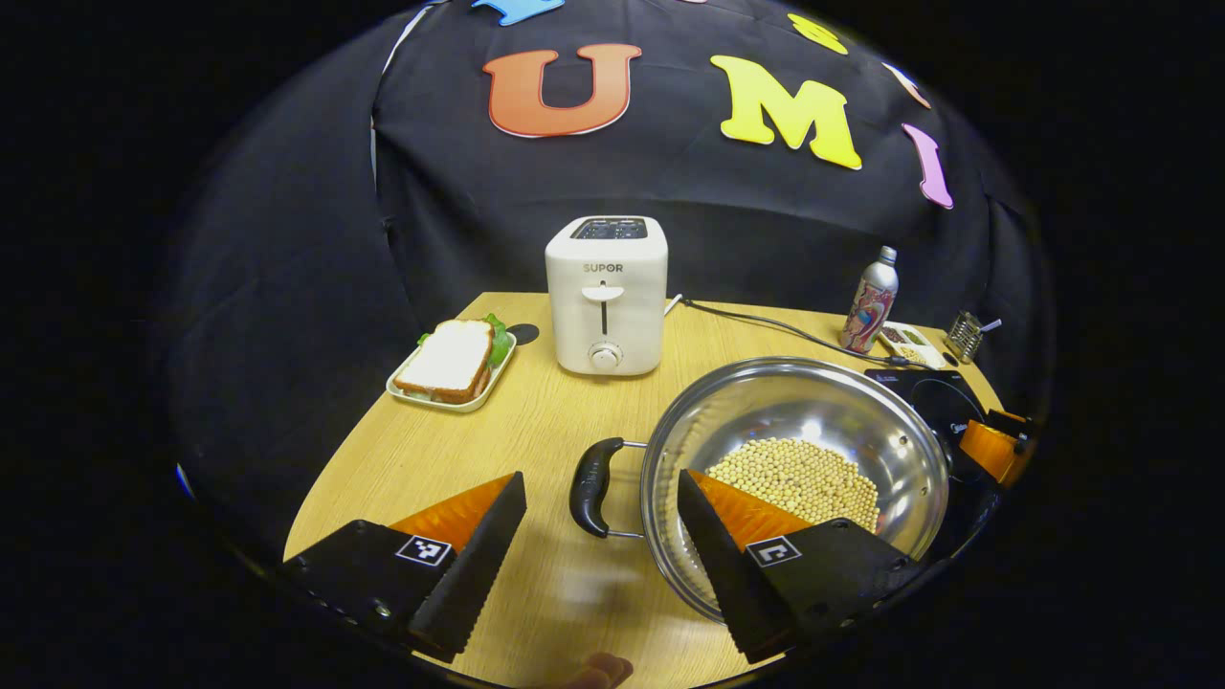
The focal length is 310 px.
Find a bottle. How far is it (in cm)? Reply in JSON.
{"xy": [857, 336], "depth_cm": 34.8}
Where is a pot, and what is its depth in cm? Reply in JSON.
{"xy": [763, 398], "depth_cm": 23.9}
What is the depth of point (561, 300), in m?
0.28
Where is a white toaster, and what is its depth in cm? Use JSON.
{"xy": [606, 255], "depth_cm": 25.1}
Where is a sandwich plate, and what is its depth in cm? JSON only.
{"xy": [397, 393], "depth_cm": 27.9}
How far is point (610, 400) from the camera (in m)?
0.30
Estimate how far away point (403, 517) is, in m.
0.17
